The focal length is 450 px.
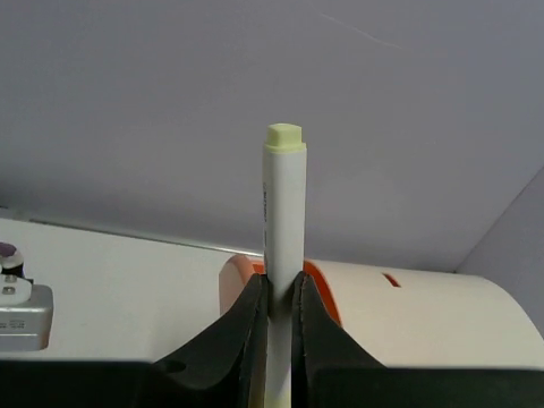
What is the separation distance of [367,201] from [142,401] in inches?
24.51

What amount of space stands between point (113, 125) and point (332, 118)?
10.37 inches

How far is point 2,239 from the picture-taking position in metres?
0.550

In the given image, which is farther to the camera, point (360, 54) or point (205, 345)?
point (360, 54)

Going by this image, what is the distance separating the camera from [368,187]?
0.624 meters

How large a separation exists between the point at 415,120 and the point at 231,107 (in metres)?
0.228

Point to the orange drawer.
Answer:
(321,288)

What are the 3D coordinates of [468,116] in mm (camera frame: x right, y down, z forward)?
(248, -111, 551)

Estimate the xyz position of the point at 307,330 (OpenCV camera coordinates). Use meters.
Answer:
(0.008, 0.028, 0.095)

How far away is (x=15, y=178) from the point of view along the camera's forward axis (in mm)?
600

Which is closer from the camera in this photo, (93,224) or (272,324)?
(272,324)

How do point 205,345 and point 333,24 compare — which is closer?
point 205,345

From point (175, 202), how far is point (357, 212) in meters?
0.263

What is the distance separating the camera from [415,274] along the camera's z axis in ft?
1.114

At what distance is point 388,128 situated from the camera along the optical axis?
561 millimetres

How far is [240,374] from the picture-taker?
71mm

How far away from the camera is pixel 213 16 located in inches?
18.53

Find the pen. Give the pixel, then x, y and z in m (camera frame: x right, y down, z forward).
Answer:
[283, 197], at (0.004, -0.002, 0.137)

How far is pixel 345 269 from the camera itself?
317 mm
